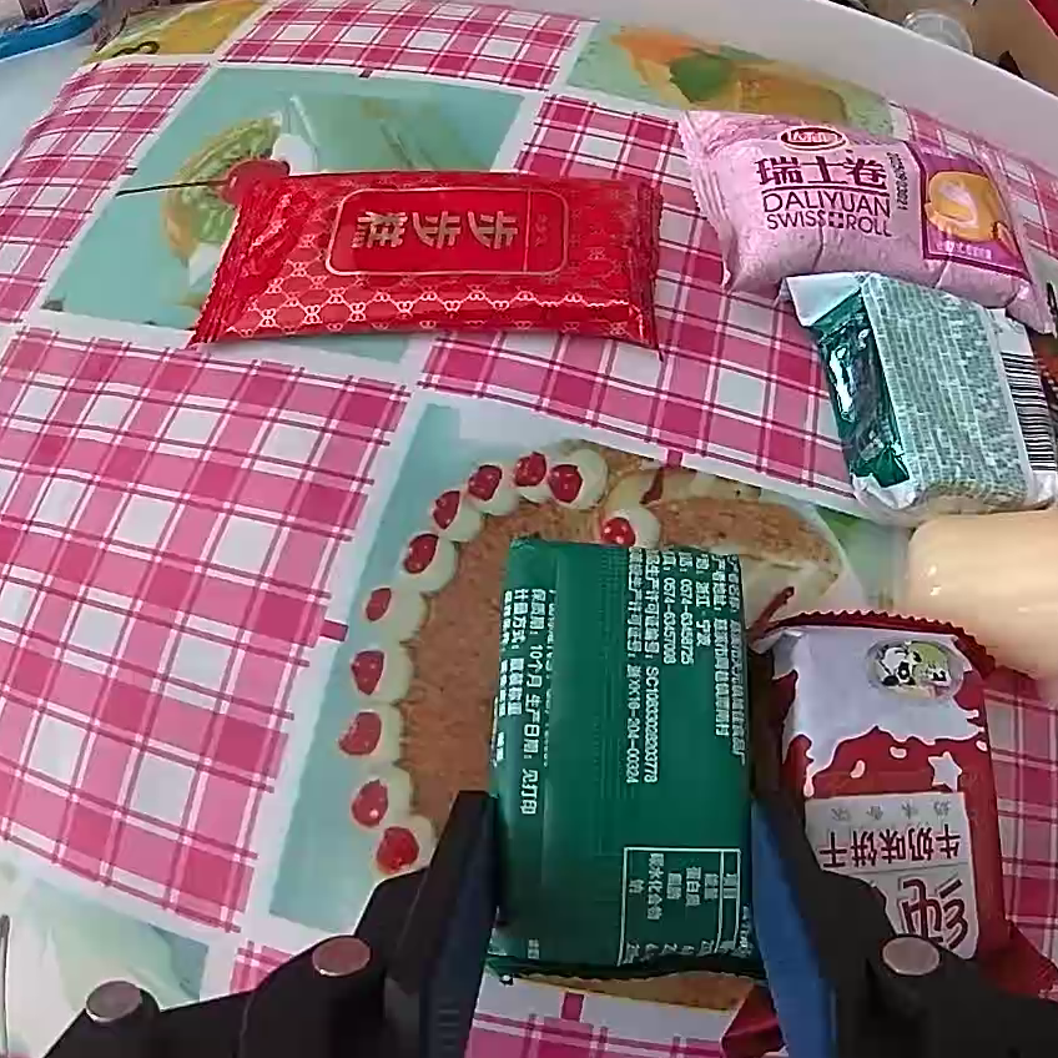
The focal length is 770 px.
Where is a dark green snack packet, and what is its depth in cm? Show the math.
Location: (625, 735)
Edges: (623, 548), (623, 978)
Span in pixels = 978 - 548 = 430 px
Real span ~ 7.1 cm
Depth = focal length * real span / span in pixels = 770 * 7.1 / 430 = 12.7 cm
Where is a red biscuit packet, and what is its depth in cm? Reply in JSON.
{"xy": [892, 772], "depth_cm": 12.6}
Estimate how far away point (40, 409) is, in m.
0.150
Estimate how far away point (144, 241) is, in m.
0.169
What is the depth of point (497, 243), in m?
0.174
